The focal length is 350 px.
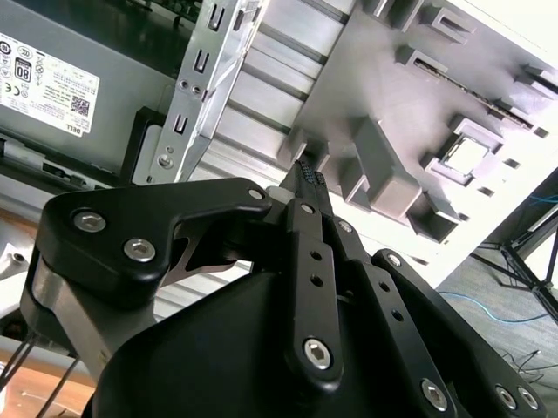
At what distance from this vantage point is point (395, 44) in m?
0.317

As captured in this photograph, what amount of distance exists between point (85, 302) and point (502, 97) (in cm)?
39.3

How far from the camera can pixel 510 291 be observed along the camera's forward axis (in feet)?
5.284

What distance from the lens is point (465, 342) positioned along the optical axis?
3.54 inches

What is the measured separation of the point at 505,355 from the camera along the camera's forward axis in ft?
6.122

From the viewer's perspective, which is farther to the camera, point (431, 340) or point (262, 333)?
point (431, 340)

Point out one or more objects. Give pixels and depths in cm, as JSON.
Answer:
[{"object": "cpu", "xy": [466, 156], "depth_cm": 35.5}]

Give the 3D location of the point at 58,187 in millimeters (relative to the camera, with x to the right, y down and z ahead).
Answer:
(-143, -13, 223)

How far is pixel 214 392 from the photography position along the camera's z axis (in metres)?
0.056

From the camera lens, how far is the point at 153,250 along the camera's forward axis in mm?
75

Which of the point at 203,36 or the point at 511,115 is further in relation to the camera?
the point at 511,115

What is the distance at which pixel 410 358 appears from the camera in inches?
2.82

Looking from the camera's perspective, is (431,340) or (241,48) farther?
(241,48)

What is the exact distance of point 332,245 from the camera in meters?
0.118

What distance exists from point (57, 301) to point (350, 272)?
76mm

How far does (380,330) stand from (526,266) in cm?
142.3

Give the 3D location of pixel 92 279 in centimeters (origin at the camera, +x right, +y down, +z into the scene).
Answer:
(-3.8, 1.5, 7.0)

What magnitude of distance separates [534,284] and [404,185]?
3.923 ft
